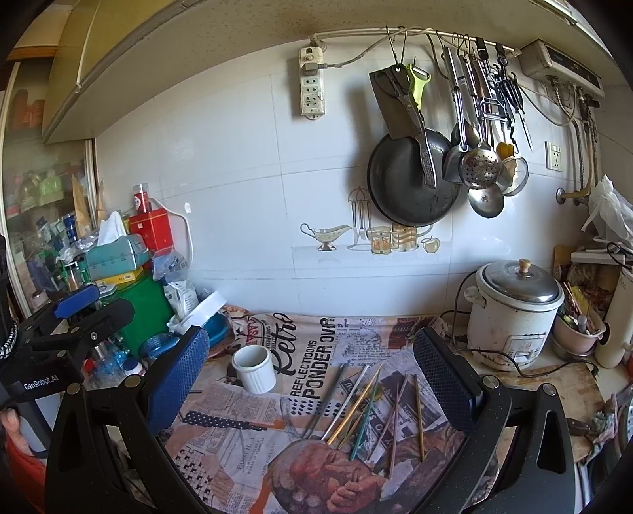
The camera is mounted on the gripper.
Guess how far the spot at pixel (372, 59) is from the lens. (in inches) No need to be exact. Looks like 17 inches.
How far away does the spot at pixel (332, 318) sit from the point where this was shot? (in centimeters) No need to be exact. It's 68 centimeters away.
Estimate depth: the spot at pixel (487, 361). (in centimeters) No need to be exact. About 43 centimeters from the camera.
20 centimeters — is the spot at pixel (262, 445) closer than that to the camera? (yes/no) No
